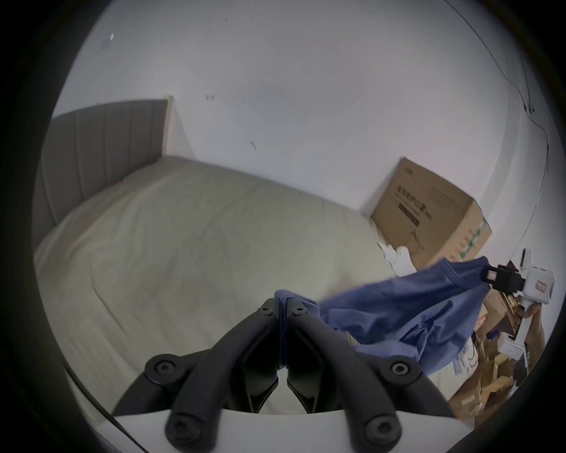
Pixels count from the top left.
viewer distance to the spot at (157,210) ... 456 millimetres
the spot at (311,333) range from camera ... 68 millimetres
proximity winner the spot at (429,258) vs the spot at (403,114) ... The spot at (429,258)
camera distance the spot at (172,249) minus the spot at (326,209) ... -539 millimetres
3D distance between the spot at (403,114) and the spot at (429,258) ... 865 millimetres
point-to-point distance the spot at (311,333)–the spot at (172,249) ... 430 millimetres
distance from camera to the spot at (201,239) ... 439 millimetres
